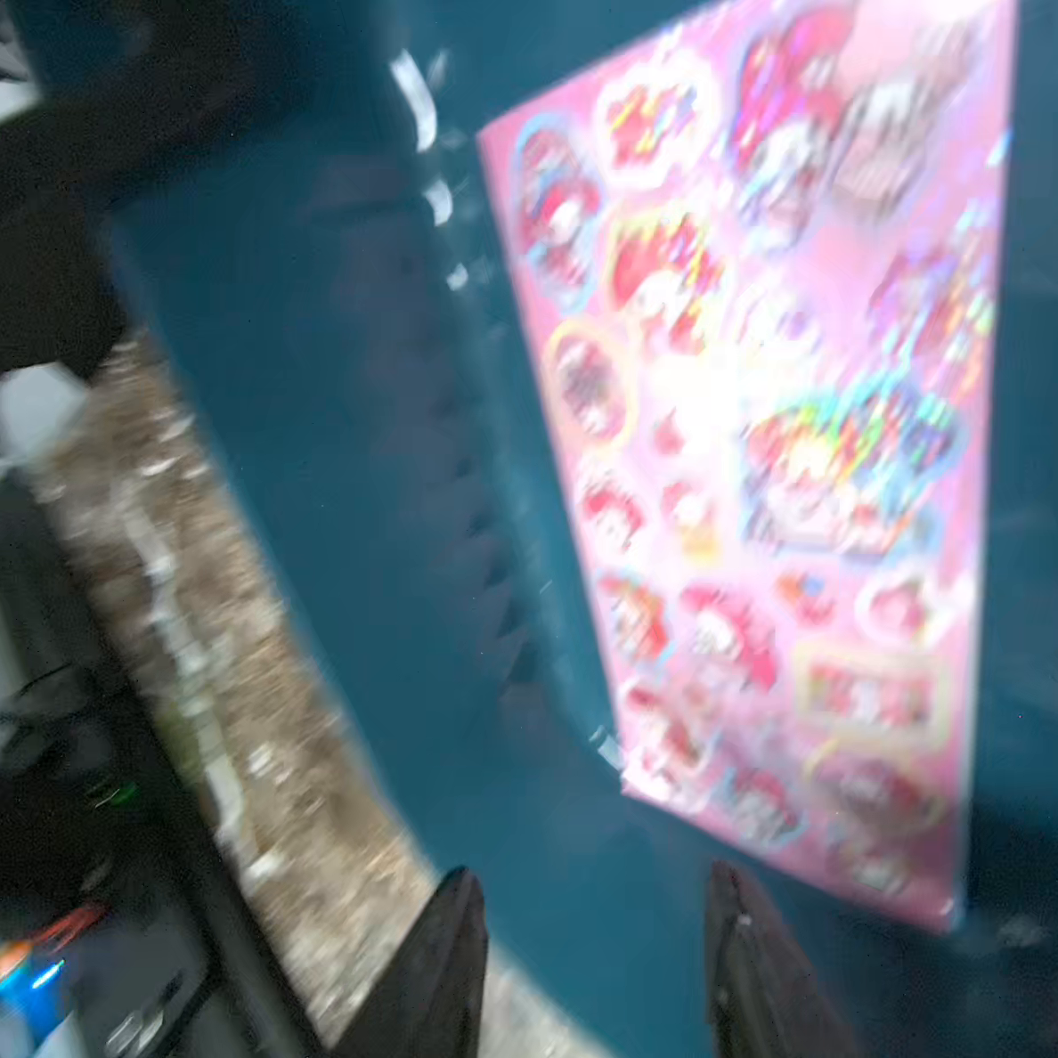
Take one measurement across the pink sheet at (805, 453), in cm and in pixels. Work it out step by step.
Physical size: about 8.7 cm
Edge pixels: (553, 439), (984, 464)
Size in the image = sqrt((984 - 553)^2 + (464 - 439)^2) = 432 px
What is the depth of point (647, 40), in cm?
10.1
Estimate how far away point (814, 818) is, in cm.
14.2
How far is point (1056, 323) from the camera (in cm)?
8.9
